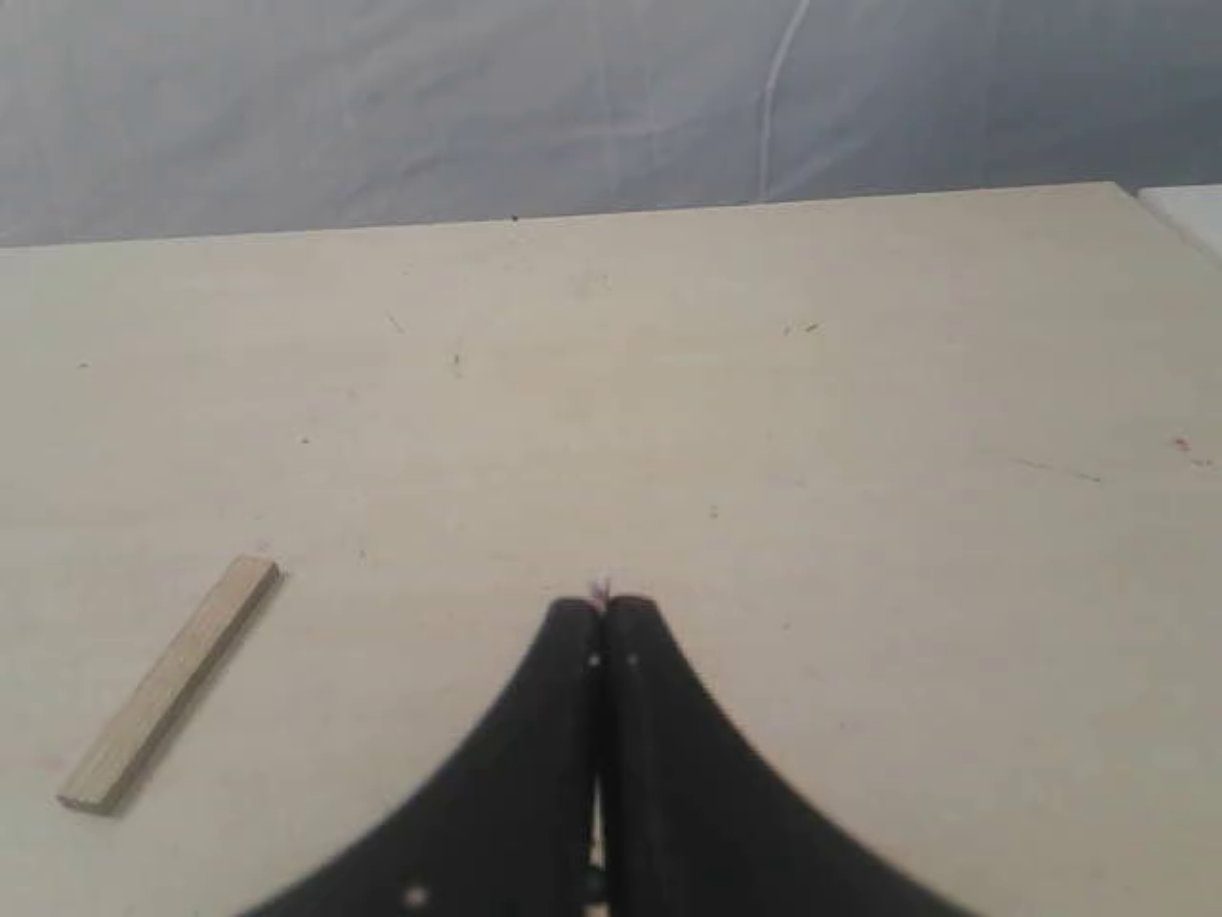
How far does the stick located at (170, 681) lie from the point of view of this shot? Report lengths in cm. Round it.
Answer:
Maybe 34 centimeters.
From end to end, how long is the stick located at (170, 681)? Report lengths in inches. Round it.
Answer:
Estimated 4 inches.
